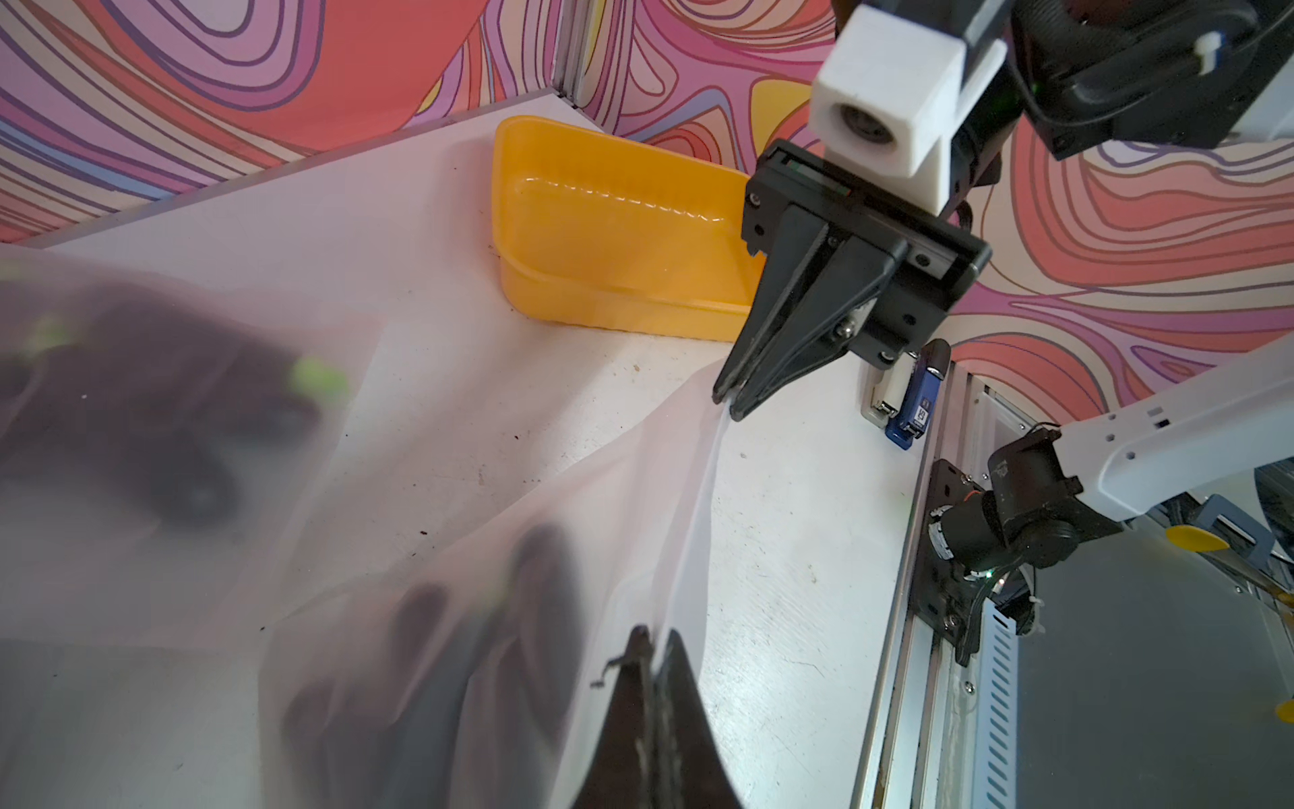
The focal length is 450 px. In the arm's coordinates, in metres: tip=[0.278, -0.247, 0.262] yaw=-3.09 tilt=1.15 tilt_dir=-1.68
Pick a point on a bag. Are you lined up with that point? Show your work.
Bag: at (177, 392)
Where the gripper would land, going straight down: (520, 726)
Offset right in the image ≈ -0.263 m
Offset up in the image ≈ 0.175 m
Image right, in the arm's axes = (cos(yaw), sin(yaw)) = (cos(-3.09), sin(-3.09)) = (-0.999, -0.052)
Image up, in the arm's axes = (-sin(yaw), cos(yaw)) = (0.052, -0.999)
Move = offset right × image right + offset up × image up = -0.263 × (-0.999, -0.052) + 0.175 × (0.052, -0.999) = (0.272, -0.161) m
New position = tip + move = (0.278, -0.247) + (0.272, -0.161) = (0.550, -0.408) m
Distance to move = √(0.272² + (-0.161)²) = 0.316 m
Lined up (within 0.02 m)? 0.316 ≥ 0.02, so no
